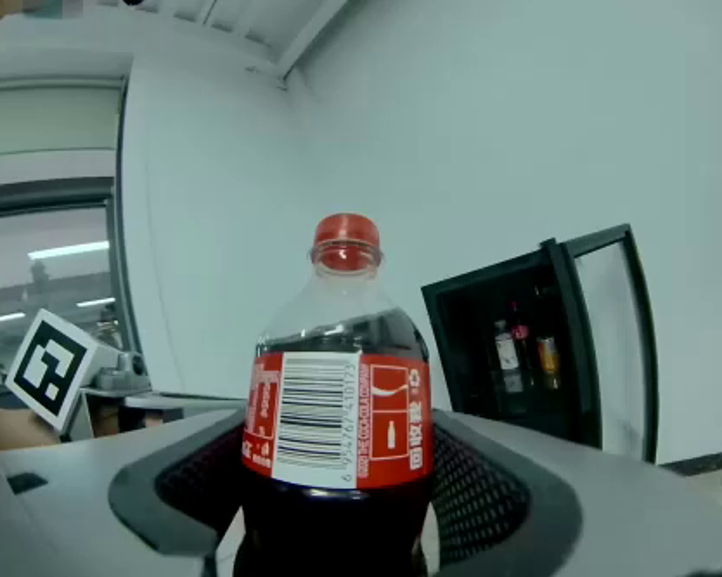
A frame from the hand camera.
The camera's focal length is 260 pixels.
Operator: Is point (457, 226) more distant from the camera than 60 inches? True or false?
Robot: False.
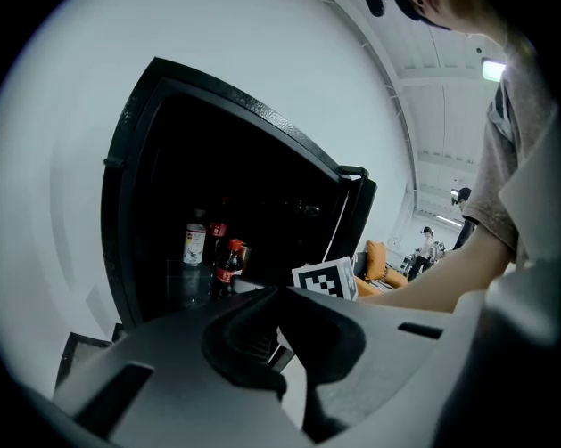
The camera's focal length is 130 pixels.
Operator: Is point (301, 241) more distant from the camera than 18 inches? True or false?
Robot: False.
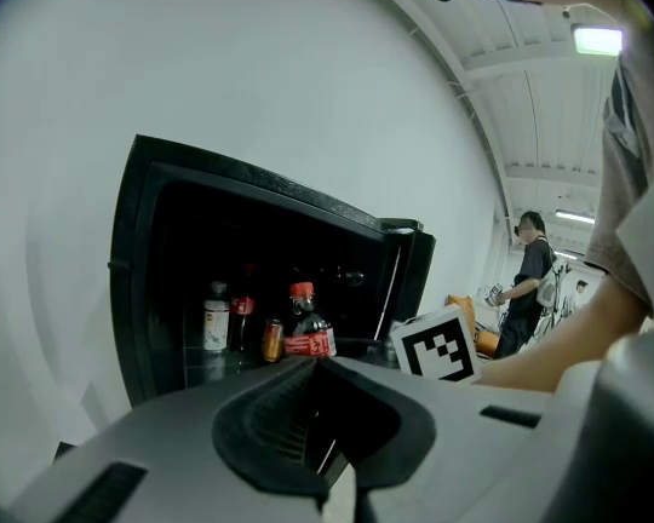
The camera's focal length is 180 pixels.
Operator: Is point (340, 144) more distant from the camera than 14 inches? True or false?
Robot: True.
